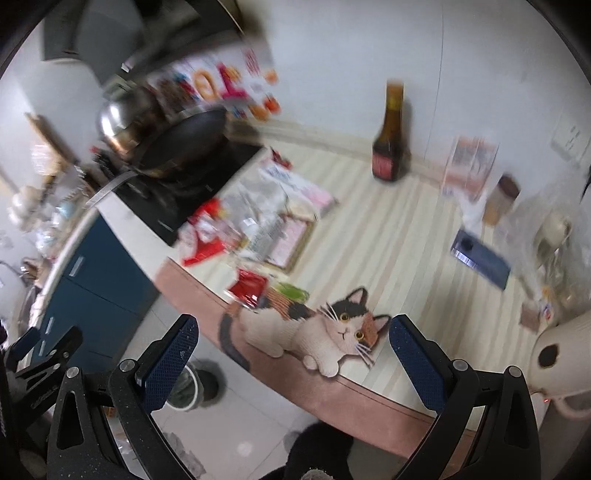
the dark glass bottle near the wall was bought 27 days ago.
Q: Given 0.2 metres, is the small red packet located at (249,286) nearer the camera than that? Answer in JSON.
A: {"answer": false}
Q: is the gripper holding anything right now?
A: no, it looks empty
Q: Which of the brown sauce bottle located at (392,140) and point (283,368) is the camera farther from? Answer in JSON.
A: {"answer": "brown sauce bottle located at (392,140)"}
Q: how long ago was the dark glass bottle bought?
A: 27 days ago
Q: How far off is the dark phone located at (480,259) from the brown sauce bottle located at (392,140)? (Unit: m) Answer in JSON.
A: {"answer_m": 0.306}
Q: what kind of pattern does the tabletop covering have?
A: light stripes
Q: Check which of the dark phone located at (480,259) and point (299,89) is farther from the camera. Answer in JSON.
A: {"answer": "point (299,89)"}
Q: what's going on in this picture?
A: a wide view of a kitchen with a striped table holding packets, a bottle and a phone, next to a stove with cookware, with black gripper jaws in the foreground.
